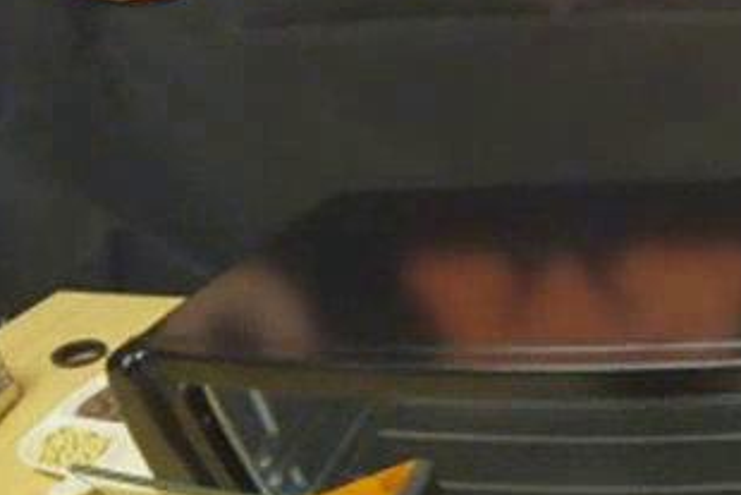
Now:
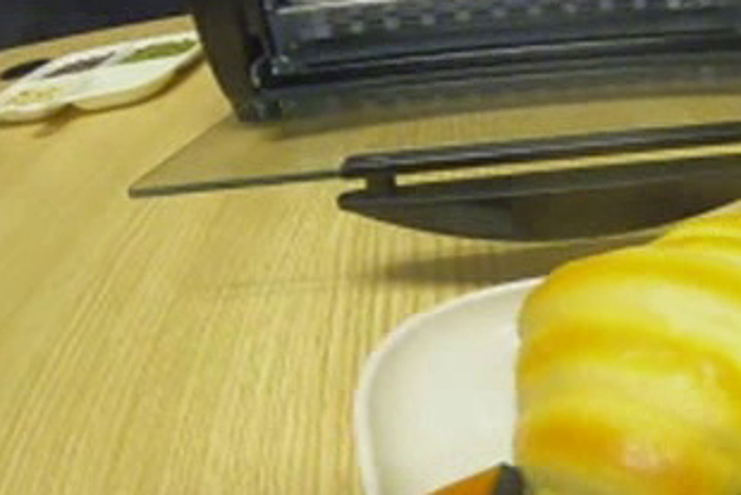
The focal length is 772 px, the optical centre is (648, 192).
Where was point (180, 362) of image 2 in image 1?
out of view
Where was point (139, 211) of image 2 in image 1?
out of view
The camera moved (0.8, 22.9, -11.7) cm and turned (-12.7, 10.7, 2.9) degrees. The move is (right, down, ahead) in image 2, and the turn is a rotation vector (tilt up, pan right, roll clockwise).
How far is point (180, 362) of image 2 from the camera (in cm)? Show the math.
Match in image 1: out of view, so can't triangulate
Estimated depth ≈ 21.1 cm
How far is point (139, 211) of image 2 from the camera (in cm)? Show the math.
Match in image 1: out of view, so can't triangulate
Estimated depth ≈ 31.1 cm
